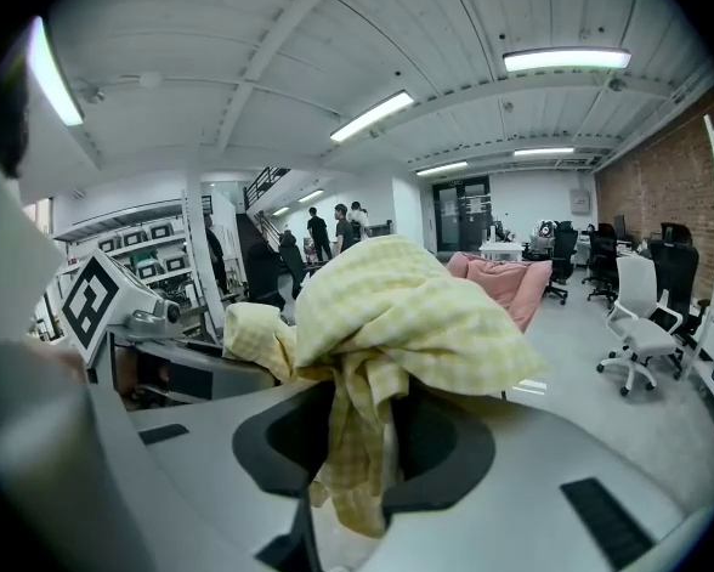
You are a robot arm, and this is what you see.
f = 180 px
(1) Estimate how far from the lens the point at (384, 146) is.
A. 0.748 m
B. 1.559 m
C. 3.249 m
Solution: C. 3.249 m
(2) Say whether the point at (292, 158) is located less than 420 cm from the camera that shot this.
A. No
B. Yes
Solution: B. Yes
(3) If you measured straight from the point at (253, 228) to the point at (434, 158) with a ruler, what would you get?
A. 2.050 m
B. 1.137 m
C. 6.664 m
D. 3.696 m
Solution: C. 6.664 m
